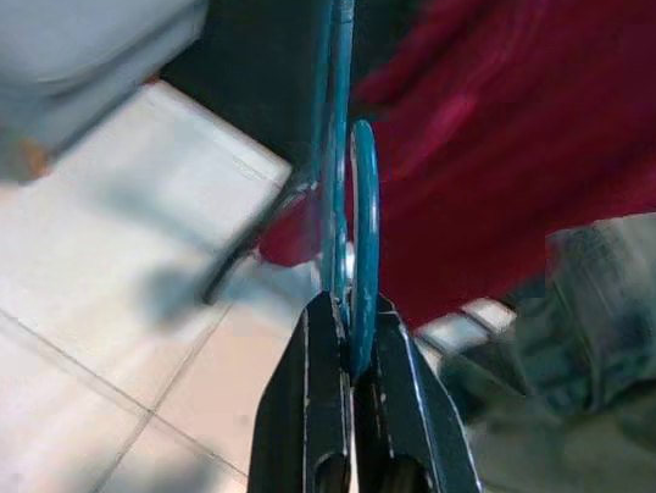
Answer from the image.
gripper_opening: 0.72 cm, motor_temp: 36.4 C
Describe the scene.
A dark gripper with worn edges holds a shiny blue, looped object above a pale tiled floor. Deep red fabric fills the upper right, with grey-green fabric below it. A blurry grey object sits in the upper left corner.
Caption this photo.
Gripper holding a blue looped object
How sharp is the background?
Blurry
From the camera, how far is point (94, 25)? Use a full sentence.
Point (94, 25) lies at roughly 77.7 cm from the camera.
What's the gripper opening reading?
The gripper opening reads 0.72 cm.
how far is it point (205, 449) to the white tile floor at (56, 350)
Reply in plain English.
Straight-line distance, point (205, 449) to the white tile floor at (56, 350): 27.9 cm.
